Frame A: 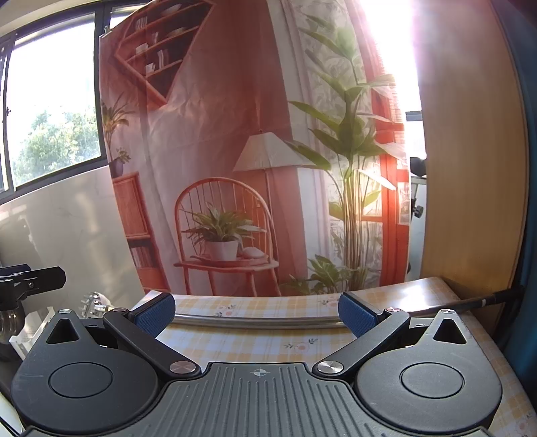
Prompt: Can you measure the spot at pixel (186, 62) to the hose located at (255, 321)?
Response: ~0.901 m

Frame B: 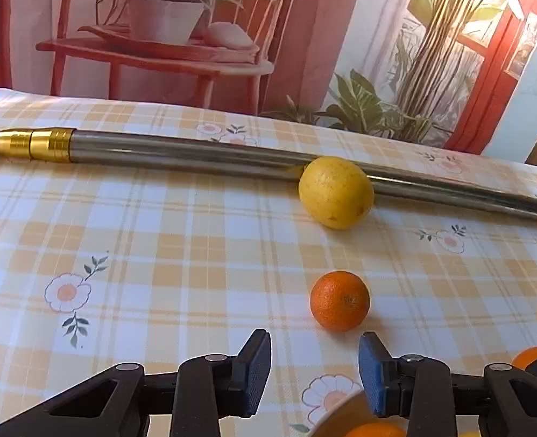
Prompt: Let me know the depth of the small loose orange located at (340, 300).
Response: ~0.237 m

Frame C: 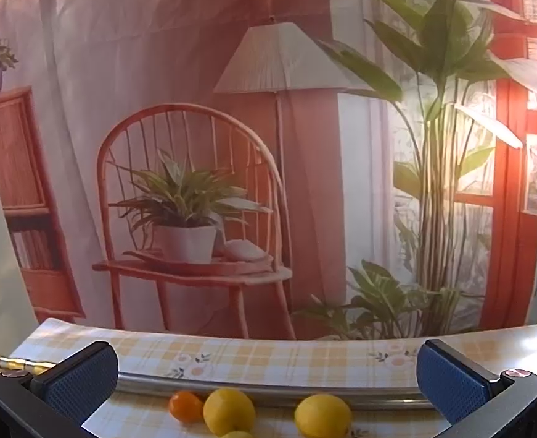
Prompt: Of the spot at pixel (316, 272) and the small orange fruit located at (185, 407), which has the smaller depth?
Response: the small orange fruit located at (185, 407)

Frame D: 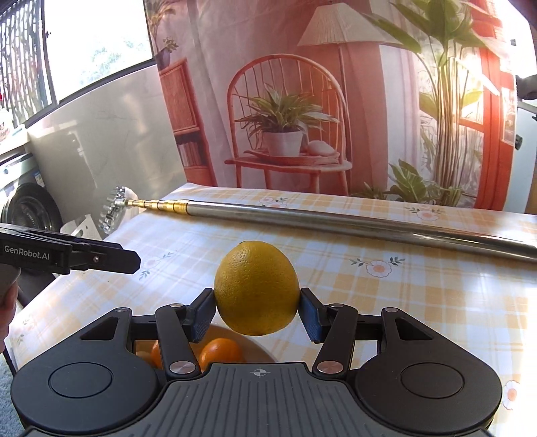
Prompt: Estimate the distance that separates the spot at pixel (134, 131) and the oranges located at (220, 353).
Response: ~1.293 m

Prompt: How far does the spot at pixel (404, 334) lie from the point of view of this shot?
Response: ~0.073 m

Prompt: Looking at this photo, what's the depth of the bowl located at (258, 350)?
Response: ~0.184 m

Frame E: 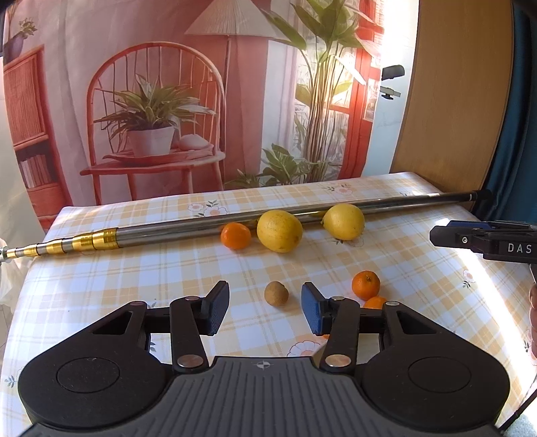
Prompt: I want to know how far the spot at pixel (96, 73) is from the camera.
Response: ~0.466 m

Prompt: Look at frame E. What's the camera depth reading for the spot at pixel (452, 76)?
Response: ~0.447 m

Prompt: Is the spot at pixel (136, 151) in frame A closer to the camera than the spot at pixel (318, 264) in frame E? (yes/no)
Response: no

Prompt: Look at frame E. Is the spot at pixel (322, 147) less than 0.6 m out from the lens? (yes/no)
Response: no

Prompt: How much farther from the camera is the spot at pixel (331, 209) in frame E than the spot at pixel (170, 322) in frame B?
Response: 0.125 m

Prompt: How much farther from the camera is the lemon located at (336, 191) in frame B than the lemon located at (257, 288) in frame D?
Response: 0.180 m

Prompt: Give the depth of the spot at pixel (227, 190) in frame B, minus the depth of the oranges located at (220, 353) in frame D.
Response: 0.159 m

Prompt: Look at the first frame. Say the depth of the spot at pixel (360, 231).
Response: ~0.815 m

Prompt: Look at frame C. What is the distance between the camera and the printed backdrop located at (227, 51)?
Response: ~0.783 m

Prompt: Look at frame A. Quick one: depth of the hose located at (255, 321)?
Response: ~0.542 m

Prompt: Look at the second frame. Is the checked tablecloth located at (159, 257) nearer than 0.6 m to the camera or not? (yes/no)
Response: yes

